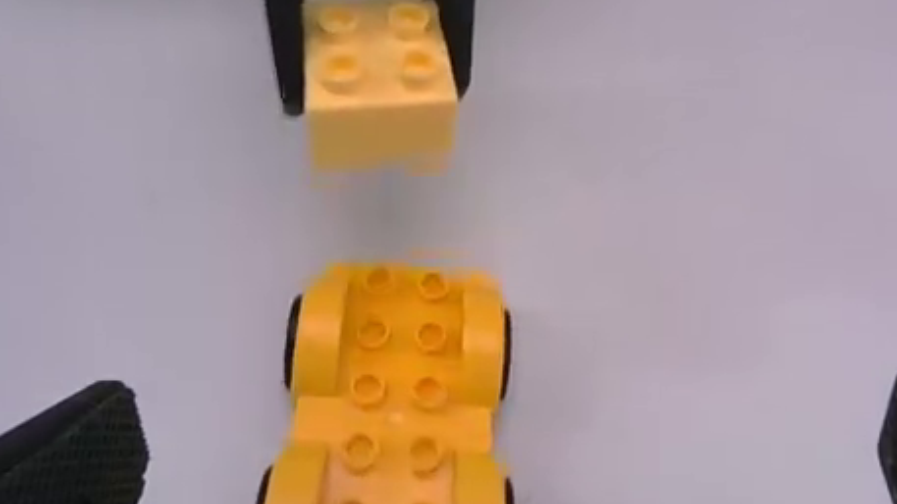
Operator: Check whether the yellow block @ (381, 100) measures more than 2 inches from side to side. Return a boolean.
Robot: false
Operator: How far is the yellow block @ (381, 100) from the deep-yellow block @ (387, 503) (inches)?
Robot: around 4 inches
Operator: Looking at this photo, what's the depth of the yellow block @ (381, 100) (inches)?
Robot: around 6 inches
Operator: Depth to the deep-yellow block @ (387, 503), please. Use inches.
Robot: around 7 inches
